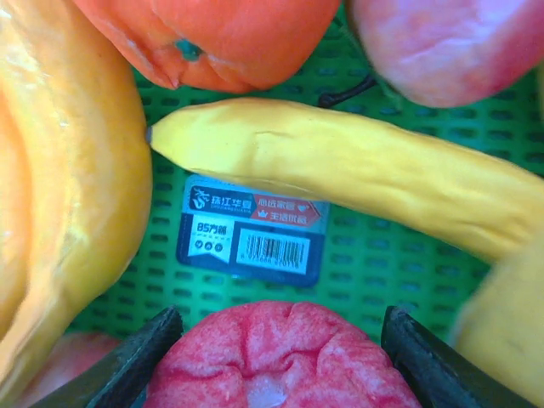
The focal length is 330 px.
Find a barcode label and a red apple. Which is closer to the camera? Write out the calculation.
Barcode label: pixel (252, 229), depth ≈ 12.2 cm
Red apple: pixel (451, 43), depth ≈ 6.7 cm
Depths: 6.7 < 12.2
Closer to the camera: red apple
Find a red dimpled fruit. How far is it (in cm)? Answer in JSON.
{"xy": [272, 361], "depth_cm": 7.6}
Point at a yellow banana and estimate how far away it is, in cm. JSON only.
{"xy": [340, 171], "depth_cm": 8.4}
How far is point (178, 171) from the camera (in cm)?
12.8
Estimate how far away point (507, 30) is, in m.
0.064
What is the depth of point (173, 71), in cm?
8.6
